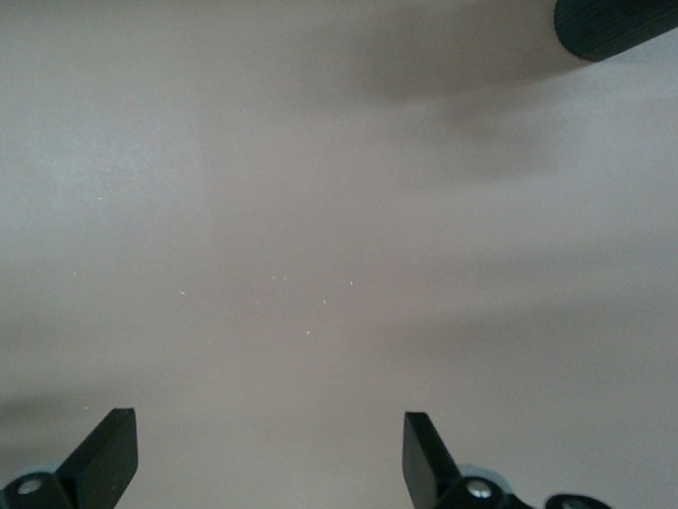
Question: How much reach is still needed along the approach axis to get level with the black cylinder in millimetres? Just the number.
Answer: 251

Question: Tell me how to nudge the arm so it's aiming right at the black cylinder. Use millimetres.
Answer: 275 right, then 241 up

